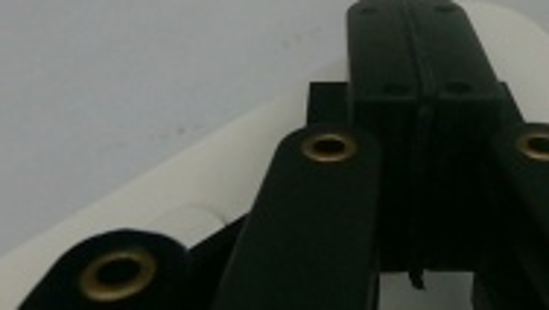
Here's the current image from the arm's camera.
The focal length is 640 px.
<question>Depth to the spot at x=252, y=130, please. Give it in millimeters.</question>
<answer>Its depth is about 112mm.</answer>
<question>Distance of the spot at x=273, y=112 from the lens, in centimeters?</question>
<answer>11.2cm, roughly.</answer>
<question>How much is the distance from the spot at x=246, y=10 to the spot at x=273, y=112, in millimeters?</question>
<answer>About 61mm, straight-line.</answer>
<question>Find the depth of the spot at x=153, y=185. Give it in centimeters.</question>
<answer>Roughly 11.0cm from the viewpoint.</answer>
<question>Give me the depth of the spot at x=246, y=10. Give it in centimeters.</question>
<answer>I'd say 16.5cm.</answer>
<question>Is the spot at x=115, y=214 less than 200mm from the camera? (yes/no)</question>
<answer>yes</answer>
